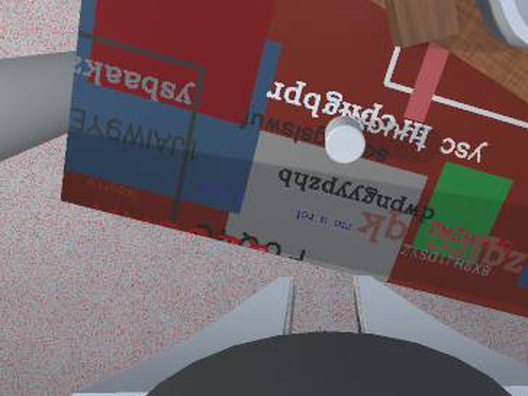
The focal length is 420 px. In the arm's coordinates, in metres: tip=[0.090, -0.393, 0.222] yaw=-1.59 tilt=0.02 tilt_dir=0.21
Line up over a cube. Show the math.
Cube: at (421, 10)
Going straight down, the gripper lands at: (323, 114)
Gap right in the picture ≈ 0.059 m
Gap up in the picture ≈ 0.069 m
Picture right, in the arm's axes = (cos(yaw), sin(yaw)) = (cos(-1.59), sin(-1.59)) = (-0.019, -1.000)
Picture up, in the arm's axes = (-sin(yaw), cos(yaw)) = (1.000, -0.019)
Move = gap right × picture right + gap up × picture up = 0.059 × (-0.019, -1.000) + 0.069 × (1.000, -0.019) = (0.068, -0.060) m
New position = tip + move = (0.090, -0.393) + (0.068, -0.060) = (0.158, -0.453) m
Distance to move = √(0.068² + (-0.060)²) = 0.091 m
Already lined up (within 0.02 m)? 0.091 ≥ 0.02, so no
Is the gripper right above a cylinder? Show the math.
Cylinder: at (344, 139)
Going straight down, the gripper lands at: (323, 114)
Gap right in the picture ≈ 0.014 m
Gap up in the picture ≈ -0.011 m
Picture right, in the arm's axes = (cos(yaw), sin(yaw)) = (cos(-1.59), sin(-1.59)) = (-0.019, -1.000)
Picture up, in the arm's axes = (-sin(yaw), cos(yaw)) = (1.000, -0.019)
Move = gap right × picture right + gap up × picture up = 0.014 × (-0.019, -1.000) + (-0.011) × (1.000, -0.019) = (-0.011, -0.014) m
New position = tip + move = (0.090, -0.393) + (-0.011, -0.014) = (0.079, -0.407) m
Distance to move = √((-0.011)² + (-0.014)²) = 0.018 m
Lined up (within 0.02 m)? 0.018 < 0.02, so yes
